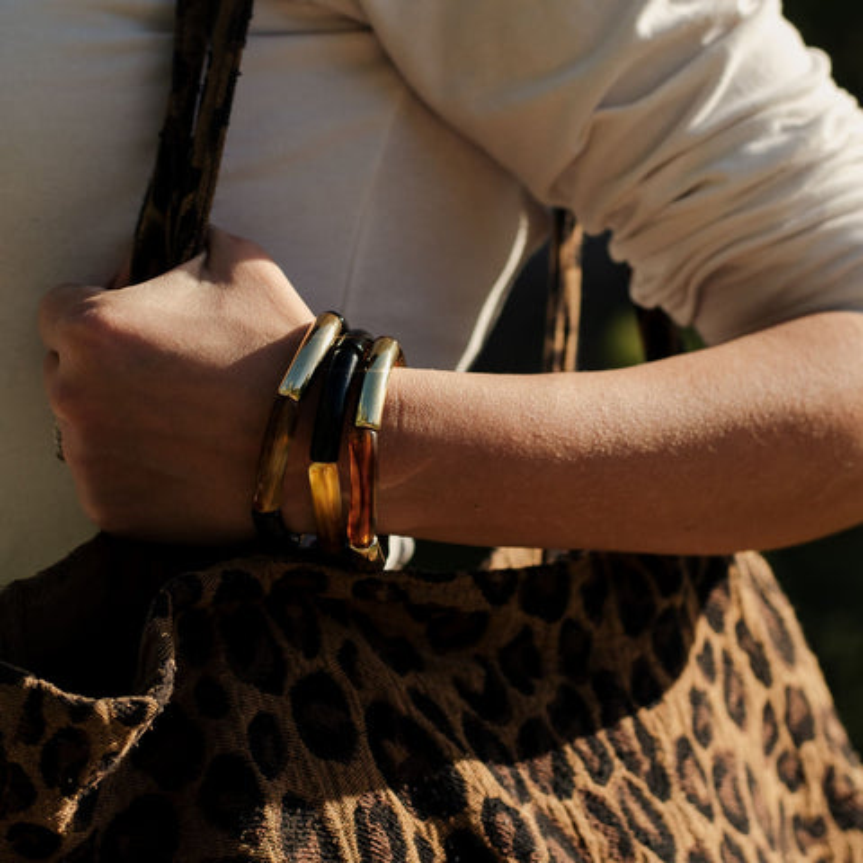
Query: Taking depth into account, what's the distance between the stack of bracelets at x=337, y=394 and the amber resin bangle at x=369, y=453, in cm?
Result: 1.9 cm
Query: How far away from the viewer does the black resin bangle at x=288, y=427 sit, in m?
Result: 0.497 m
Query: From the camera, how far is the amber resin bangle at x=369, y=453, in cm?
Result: 49.9 cm
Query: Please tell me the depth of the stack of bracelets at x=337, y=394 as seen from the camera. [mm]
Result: 499 mm
